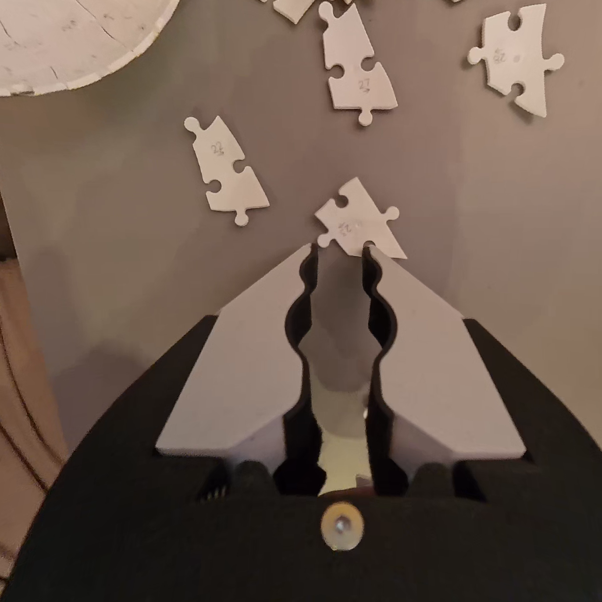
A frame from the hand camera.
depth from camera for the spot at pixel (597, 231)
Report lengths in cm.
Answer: 13.7 centimetres
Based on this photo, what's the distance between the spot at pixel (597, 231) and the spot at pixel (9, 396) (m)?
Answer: 0.327 metres
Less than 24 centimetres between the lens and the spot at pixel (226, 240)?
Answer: yes
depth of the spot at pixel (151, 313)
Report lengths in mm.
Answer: 174 millimetres
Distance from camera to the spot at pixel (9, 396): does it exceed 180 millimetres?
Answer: yes
